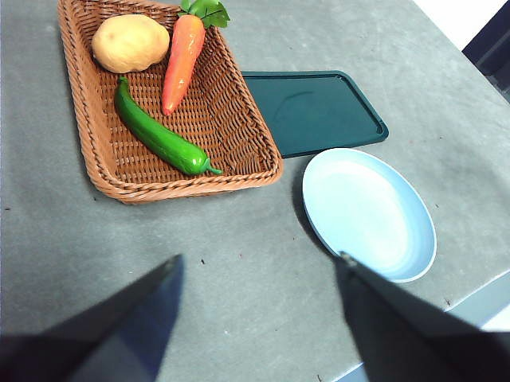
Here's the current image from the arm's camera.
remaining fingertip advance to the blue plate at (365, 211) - 343 millimetres
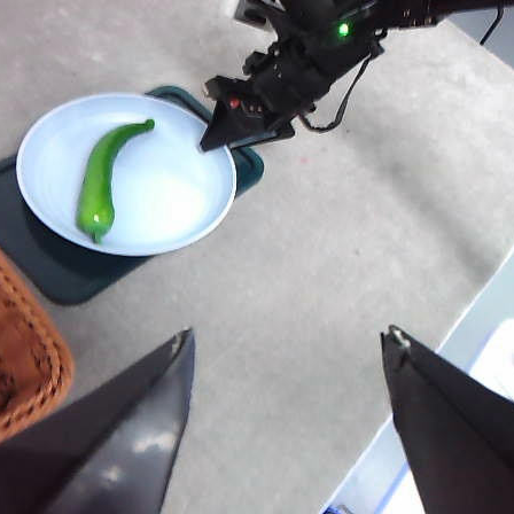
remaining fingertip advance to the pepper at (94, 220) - 341 millimetres
